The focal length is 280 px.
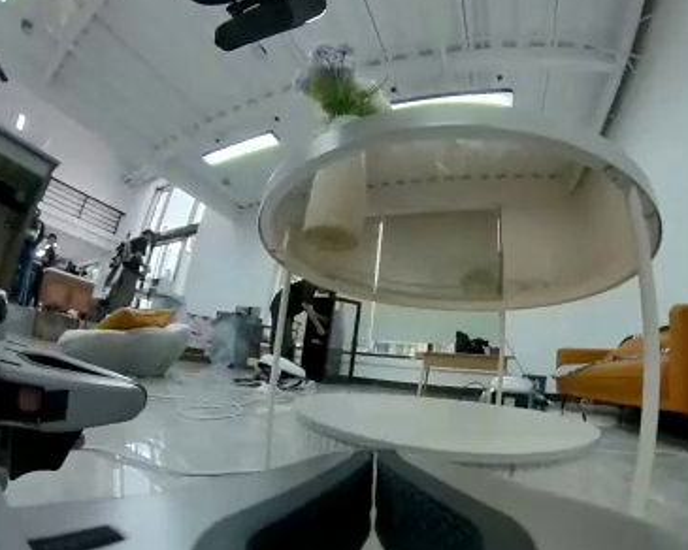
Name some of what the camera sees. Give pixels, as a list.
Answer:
- table leg (649, 377)

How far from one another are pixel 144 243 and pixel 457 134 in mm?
5216

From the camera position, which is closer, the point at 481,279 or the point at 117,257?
the point at 481,279

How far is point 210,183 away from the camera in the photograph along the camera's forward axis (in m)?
4.59

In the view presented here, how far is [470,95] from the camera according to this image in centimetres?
209.3

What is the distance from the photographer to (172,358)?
1.73m

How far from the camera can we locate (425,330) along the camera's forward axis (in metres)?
3.52

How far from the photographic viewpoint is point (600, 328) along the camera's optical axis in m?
2.23

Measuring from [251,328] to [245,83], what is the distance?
3.08 m

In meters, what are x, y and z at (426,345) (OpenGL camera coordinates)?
(1.055, -0.897, -3.446)

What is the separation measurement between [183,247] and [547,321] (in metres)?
6.99

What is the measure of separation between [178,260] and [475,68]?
6.47 m

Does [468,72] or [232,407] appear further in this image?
[468,72]

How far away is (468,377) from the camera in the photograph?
9.755 ft

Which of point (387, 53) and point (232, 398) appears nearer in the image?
point (232, 398)

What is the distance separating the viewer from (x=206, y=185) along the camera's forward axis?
4577mm

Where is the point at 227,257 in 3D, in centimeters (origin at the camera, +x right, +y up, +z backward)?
(-214.3, 35.4, -515.5)

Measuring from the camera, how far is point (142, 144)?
11.784 ft
